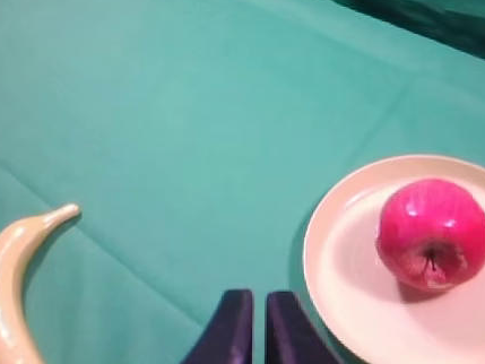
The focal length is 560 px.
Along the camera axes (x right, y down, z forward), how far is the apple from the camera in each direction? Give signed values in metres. 0.121, 0.040, 0.372
